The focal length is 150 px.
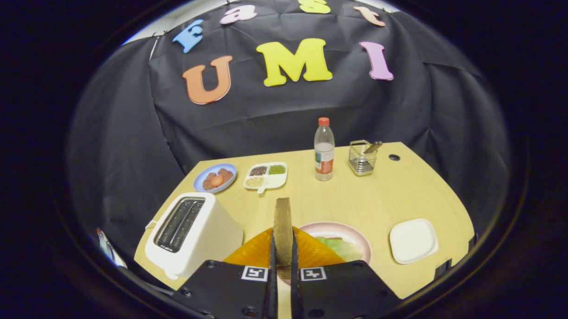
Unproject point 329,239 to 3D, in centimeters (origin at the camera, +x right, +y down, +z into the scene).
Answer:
(9.7, 19.8, 26.7)

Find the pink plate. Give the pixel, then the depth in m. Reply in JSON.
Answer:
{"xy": [355, 236], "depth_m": 0.261}

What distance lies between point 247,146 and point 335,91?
1.969 feet

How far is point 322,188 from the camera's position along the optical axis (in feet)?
1.517

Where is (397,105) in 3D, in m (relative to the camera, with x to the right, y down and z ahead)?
(0.673, -0.380, 0.638)

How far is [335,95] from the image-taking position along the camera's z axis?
68.3 cm

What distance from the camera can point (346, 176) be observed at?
1.608 feet

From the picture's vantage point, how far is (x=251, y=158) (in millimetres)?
713

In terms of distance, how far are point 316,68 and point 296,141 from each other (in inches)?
19.10

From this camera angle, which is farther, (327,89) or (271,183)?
(327,89)

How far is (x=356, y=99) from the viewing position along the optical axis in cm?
68.0

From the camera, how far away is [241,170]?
2.057ft

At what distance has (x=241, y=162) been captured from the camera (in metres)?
0.690

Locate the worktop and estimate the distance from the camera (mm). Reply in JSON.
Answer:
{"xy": [396, 192], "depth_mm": 366}

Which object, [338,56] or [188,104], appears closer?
[338,56]

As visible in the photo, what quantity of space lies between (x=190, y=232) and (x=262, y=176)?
0.386 metres

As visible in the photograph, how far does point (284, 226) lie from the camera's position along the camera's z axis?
0.410ft

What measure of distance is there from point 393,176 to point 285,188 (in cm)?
39.7

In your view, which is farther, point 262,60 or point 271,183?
point 262,60
